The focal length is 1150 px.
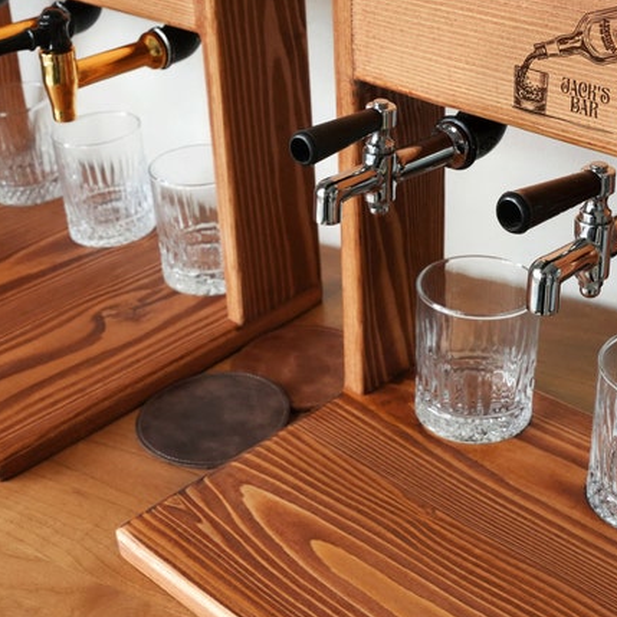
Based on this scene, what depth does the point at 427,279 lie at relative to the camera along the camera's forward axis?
80 centimetres

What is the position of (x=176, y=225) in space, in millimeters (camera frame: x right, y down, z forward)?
(-113, -71, 986)

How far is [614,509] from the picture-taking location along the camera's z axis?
0.71 m

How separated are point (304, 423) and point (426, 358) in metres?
0.10

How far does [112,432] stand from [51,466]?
54 mm

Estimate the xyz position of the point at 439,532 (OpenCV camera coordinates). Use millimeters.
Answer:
(80, 137, 705)

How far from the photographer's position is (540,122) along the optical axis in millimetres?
622

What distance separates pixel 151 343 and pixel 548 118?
42cm

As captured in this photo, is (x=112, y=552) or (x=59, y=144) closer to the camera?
(x=112, y=552)

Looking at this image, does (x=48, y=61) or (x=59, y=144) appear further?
(x=59, y=144)

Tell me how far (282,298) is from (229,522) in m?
0.29

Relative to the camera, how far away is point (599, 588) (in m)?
0.66

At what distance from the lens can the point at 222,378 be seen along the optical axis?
2.96 ft

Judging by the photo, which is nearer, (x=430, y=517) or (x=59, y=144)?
(x=430, y=517)

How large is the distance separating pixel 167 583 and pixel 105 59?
0.39m

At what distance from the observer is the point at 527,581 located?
0.67m

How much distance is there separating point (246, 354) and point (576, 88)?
0.42 metres

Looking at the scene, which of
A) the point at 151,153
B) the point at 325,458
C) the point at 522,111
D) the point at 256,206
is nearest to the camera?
the point at 522,111

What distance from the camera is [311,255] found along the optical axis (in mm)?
990

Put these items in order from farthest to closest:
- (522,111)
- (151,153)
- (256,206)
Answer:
(151,153) → (256,206) → (522,111)

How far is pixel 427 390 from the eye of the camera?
802 millimetres

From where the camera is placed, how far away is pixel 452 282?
815 millimetres

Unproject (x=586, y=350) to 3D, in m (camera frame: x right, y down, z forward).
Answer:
(0.22, 0.03, 0.92)
